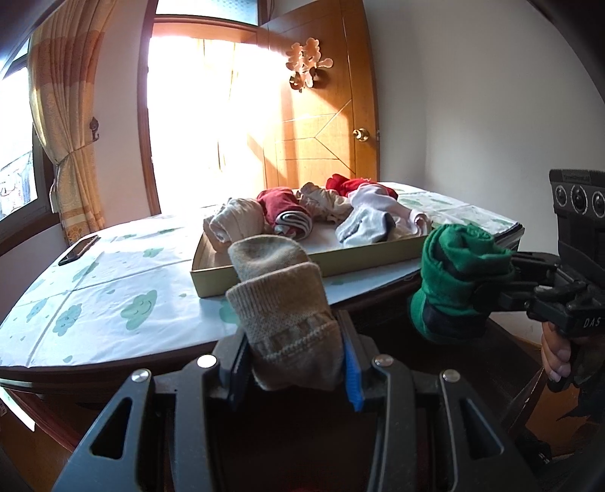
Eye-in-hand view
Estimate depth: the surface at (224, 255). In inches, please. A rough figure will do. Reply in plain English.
From the viewpoint of this photo, the surface at (224, 255) is 12 inches away.
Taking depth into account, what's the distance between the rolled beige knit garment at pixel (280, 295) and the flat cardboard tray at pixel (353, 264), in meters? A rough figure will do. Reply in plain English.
The distance separating the rolled beige knit garment at pixel (280, 295) and the flat cardboard tray at pixel (353, 264) is roughly 0.15 meters.
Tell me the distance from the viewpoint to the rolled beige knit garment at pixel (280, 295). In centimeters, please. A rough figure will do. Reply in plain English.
Seen from the camera, the rolled beige knit garment at pixel (280, 295) lies at a depth of 10 centimeters.
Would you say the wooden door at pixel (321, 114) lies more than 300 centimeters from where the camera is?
no
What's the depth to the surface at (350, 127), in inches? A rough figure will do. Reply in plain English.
Measured from the camera, the surface at (350, 127) is 48 inches away.
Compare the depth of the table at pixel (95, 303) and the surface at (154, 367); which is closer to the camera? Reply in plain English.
In the comparison between the table at pixel (95, 303) and the surface at (154, 367), the closer to the camera is the surface at (154, 367).
